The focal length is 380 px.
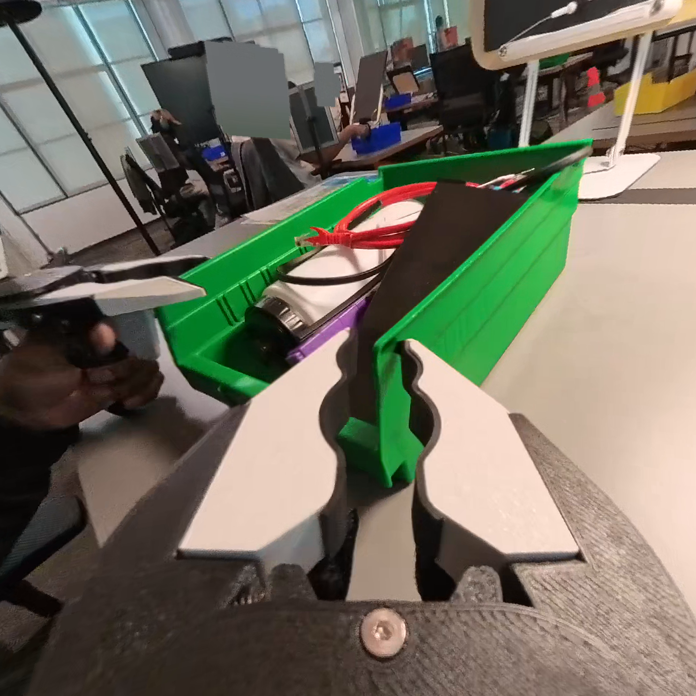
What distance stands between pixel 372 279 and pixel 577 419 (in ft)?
0.532

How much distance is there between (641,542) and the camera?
0.060 m

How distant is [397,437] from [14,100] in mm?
7224

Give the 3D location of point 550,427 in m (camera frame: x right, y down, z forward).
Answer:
(0.118, 0.046, 0.206)

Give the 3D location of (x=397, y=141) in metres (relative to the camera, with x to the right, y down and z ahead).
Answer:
(0.357, -1.387, 2.639)

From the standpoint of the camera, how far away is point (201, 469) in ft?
0.262

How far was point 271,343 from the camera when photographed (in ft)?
1.017

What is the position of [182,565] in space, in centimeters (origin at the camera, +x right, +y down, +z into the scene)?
(-2.7, 3.6, 6.3)

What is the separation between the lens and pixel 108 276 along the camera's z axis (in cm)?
32.1

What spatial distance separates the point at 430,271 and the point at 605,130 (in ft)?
5.954

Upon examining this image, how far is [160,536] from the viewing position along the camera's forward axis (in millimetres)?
67

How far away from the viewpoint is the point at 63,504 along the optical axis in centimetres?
44.4

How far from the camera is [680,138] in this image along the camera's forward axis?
4.080 feet

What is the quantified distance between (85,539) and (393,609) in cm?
161.8

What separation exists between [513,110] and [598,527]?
468.9 centimetres

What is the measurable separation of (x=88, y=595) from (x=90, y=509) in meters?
0.265

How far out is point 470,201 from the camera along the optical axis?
245mm

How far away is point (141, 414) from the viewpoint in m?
0.358
